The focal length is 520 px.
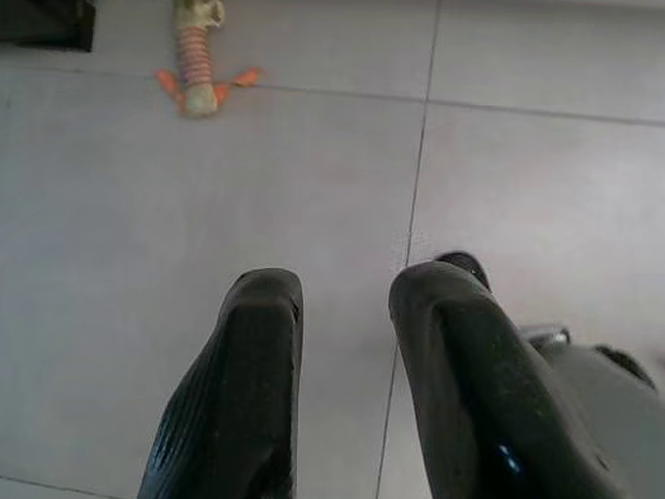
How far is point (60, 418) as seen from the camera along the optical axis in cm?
69.5

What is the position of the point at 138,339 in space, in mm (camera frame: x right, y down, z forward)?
(-260, 121, 683)

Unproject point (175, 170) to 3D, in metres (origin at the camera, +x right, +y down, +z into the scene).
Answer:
(-0.206, -0.104, 0.675)

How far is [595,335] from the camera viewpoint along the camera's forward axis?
25.28 inches

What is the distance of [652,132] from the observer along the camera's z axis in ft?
2.09

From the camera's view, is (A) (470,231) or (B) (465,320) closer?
(B) (465,320)

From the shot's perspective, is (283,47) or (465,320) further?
(283,47)

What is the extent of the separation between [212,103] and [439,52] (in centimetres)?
29.2

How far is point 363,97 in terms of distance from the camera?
65.9 centimetres

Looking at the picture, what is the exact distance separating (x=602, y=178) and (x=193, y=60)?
1.721 feet

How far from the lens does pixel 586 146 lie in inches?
25.29

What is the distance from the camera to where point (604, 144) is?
2.104 feet

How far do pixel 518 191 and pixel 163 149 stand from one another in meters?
0.46

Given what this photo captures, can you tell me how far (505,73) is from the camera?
64.8 centimetres

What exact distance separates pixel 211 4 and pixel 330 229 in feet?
1.04

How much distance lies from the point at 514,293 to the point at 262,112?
393 millimetres

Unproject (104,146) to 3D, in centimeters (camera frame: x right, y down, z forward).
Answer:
(-30.6, -13.8, 68.4)

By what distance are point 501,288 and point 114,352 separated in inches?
20.20

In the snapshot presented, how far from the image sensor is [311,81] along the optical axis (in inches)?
26.13

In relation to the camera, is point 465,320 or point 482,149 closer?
point 465,320

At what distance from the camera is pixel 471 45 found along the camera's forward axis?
650 mm
